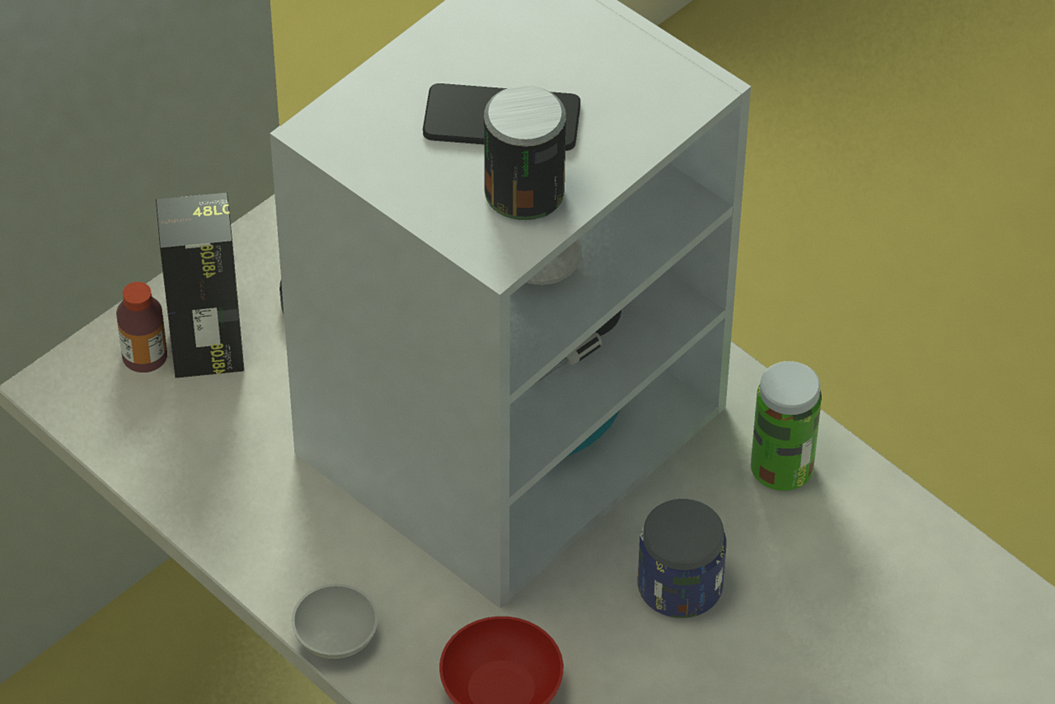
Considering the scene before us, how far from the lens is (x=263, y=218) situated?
3870 millimetres

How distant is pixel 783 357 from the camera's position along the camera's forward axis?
494.0 centimetres

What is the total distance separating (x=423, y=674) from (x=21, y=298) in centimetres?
88.6

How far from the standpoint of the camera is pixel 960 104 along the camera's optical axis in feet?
17.231

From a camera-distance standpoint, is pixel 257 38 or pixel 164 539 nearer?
pixel 164 539

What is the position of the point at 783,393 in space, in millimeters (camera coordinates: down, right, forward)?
(42, 258, 3534)

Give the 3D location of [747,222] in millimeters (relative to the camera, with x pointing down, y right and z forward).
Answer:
(-189, 320, 5101)

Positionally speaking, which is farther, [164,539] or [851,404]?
[851,404]

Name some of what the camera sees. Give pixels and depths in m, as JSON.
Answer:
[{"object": "jar", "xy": [785, 426], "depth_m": 3.545}, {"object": "box", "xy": [200, 284], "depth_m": 3.614}]

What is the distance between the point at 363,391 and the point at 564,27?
0.414m

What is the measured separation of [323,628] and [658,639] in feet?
1.107

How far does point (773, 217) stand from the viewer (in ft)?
16.756

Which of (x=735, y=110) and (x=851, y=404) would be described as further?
(x=851, y=404)

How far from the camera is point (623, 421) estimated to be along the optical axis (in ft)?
12.058

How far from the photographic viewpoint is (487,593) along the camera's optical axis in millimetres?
3540

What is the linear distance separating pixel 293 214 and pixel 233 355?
39.6 cm

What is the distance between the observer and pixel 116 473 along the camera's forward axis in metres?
3.645

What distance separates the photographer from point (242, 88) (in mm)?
4200
